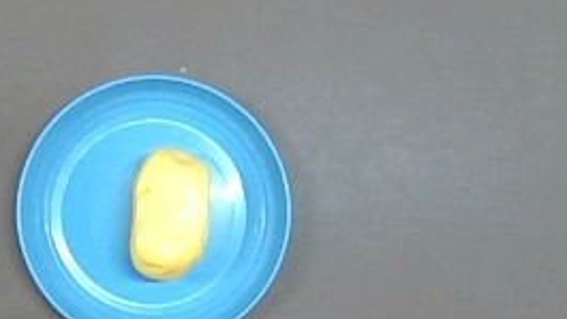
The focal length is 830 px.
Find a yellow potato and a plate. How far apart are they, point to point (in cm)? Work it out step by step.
Yellow potato: pixel (167, 193), depth ≈ 56.7 cm
Plate: pixel (86, 155), depth ≈ 60.9 cm
Gap in the image plane ≈ 6.8 cm
Depth gap = 60.9 - 56.7 = 4.2 cm
Distance = sqrt(gap in the image plane^2 + depth gap^2) = sqrt(6.8^2 + 4.2^2) = 8.0 cm
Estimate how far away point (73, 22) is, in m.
0.618
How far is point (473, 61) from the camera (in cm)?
62.4
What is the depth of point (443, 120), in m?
0.623
